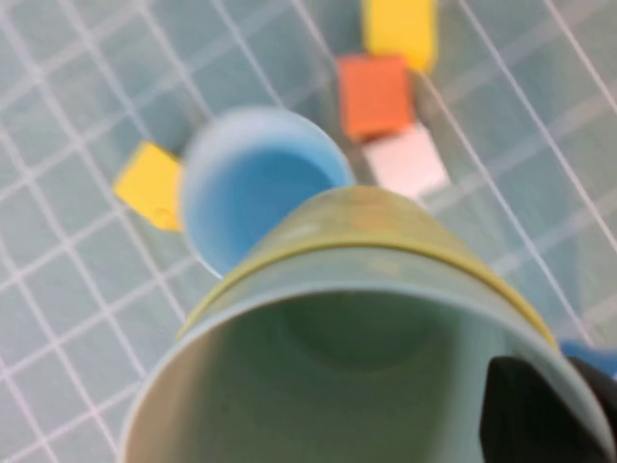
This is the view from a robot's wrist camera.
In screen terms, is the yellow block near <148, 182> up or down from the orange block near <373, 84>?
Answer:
down
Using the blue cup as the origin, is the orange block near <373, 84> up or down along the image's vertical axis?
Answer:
up
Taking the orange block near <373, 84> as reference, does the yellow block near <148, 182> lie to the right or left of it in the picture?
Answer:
left
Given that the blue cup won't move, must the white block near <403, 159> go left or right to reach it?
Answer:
left
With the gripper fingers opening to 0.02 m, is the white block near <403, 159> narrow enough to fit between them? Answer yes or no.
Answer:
No
